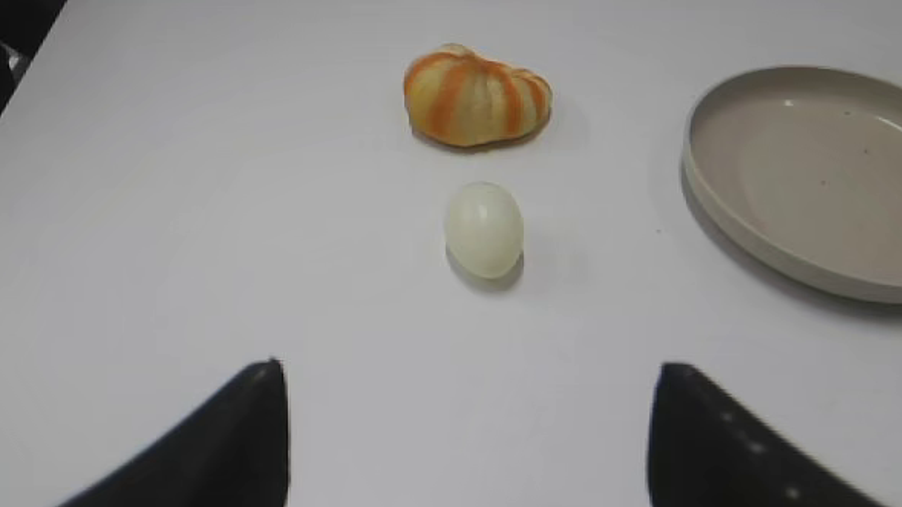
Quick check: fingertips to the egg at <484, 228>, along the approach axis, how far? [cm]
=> 30.0 cm
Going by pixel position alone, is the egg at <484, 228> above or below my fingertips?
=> above
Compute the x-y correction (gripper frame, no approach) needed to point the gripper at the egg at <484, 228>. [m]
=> 0.013 m right, then 0.082 m down
